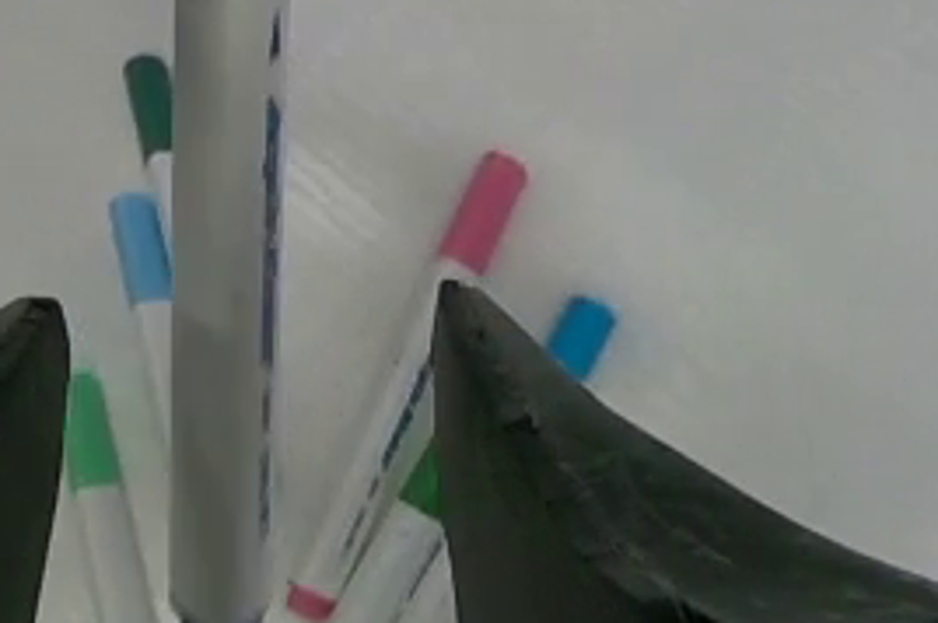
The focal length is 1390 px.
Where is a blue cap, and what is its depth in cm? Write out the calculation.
Pixel: (141, 257)
Opposite edges: (129, 193), (152, 299)
Apparent size = √((152 - 129)² + (299 - 193)²) = 108 px
Actual size ≈ 3.0 cm
Distance from the camera = focal length · actual size / apparent size = 1390 · 3.0 / 108 = 38.6 cm
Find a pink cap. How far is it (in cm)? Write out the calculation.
Pixel: (491, 190)
Opposite edges: (462, 262), (509, 156)
Apparent size = √((509 - 462)² + (262 - 156)²) = 116 px
Actual size ≈ 2.9 cm
Distance from the camera = focal length · actual size / apparent size = 1390 · 2.9 / 116 = 34.8 cm
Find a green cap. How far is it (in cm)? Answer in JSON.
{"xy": [141, 75], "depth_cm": 38.3}
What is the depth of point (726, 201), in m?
0.34
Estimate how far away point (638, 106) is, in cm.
34.8
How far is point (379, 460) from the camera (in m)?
0.33
